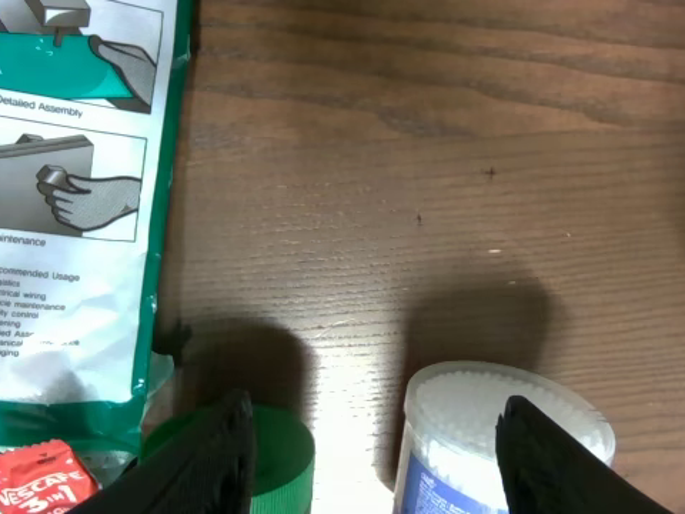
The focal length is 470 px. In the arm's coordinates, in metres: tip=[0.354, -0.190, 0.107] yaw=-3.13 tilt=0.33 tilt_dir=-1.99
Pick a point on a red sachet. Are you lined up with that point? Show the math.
Red sachet: at (33, 479)
Where the gripper would land: (342, 291)
Gap right in the image ≈ -0.112 m
Gap up in the image ≈ -0.056 m
Image right, in the arm's axes = (cos(yaw), sin(yaw)) = (cos(-3.13), sin(-3.13)) = (-1.000, -0.012)
Image up, in the arm's axes = (-sin(yaw), cos(yaw)) = (0.012, -1.000)
Move = gap right × image right + gap up × image up = -0.112 × (-1.000, -0.012) + (-0.056) × (0.012, -1.000) = (0.111, 0.057) m
Target = tip + move = (0.354, -0.190) + (0.111, 0.057) = (0.465, -0.133) m
Length of the move = √(0.111² + 0.057²) = 0.125 m
Lined up (within 0.02 m)? 0.125 ≥ 0.02, so no
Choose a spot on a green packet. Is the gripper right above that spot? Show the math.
Green packet: at (53, 76)
Where the gripper would land: (342, 291)
Gap right in the image ≈ -0.102 m
Gap up in the image ≈ 0.084 m
Image right, in the arm's axes = (cos(yaw), sin(yaw)) = (cos(-3.13), sin(-3.13)) = (-1.000, -0.012)
Image up, in the arm's axes = (-sin(yaw), cos(yaw)) = (0.012, -1.000)
Move = gap right × image right + gap up × image up = -0.102 × (-1.000, -0.012) + 0.084 × (0.012, -1.000) = (0.103, -0.083) m
Target = tip + move = (0.354, -0.190) + (0.103, -0.083) = (0.457, -0.273) m
Length of the move = √(0.103² + (-0.083)²) = 0.132 m
Lined up (within 0.02 m)? 0.132 ≥ 0.02, so no
